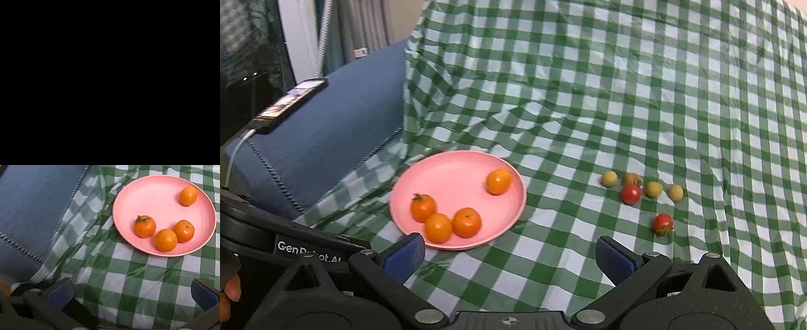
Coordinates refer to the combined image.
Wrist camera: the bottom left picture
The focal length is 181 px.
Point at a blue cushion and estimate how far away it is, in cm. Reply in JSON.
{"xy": [36, 176], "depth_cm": 25.1}
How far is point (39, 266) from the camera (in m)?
0.242
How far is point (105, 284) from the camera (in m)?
0.282
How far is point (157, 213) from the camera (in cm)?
35.2
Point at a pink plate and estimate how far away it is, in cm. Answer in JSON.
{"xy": [153, 195], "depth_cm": 37.6}
